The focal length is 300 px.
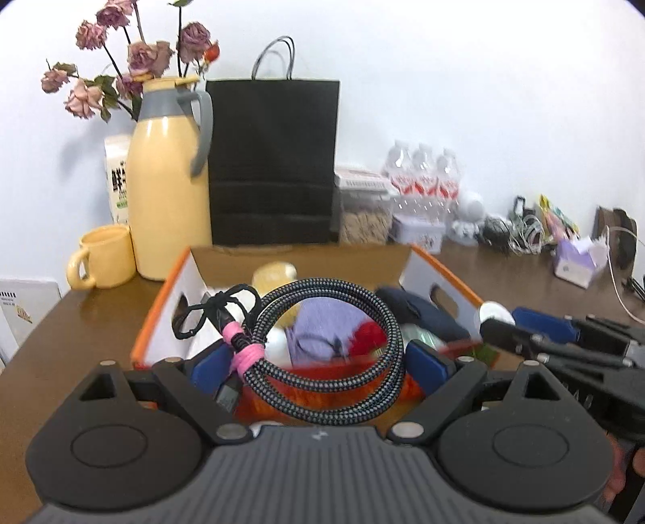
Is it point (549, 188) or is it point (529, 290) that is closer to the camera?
point (529, 290)

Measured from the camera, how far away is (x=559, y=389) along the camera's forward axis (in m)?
0.065

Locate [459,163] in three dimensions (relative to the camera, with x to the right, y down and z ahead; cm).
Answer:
(35.1, -26.7, 67.1)

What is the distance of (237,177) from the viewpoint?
530 mm

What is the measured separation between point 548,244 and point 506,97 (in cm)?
42.6

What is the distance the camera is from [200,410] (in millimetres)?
66

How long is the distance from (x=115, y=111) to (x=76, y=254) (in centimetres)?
40.7

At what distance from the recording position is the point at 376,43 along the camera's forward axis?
52.7 cm

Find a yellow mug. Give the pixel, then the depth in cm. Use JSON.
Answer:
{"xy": [107, 258], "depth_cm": 37.9}

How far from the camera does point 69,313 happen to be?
32.2 centimetres

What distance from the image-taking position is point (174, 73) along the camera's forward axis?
1.401 ft

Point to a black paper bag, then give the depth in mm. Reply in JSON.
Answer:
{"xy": [274, 161], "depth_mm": 525}

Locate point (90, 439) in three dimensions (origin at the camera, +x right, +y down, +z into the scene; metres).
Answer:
(-0.051, 0.038, 0.044)

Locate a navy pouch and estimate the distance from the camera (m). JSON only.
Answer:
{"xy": [423, 310], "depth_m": 0.303}

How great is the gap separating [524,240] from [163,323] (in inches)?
32.65

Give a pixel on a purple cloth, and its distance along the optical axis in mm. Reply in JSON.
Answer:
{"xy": [327, 323], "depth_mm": 336}

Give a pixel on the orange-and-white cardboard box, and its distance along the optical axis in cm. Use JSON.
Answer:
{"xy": [177, 290], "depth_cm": 30.4}

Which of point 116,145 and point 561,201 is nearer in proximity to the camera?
point 116,145

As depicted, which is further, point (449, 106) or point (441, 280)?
point (449, 106)

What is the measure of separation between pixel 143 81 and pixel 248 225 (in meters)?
0.335

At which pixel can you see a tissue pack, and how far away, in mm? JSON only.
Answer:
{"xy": [577, 262], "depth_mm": 508}

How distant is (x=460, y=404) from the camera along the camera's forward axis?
69 mm

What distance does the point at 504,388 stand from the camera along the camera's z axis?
0.079 meters
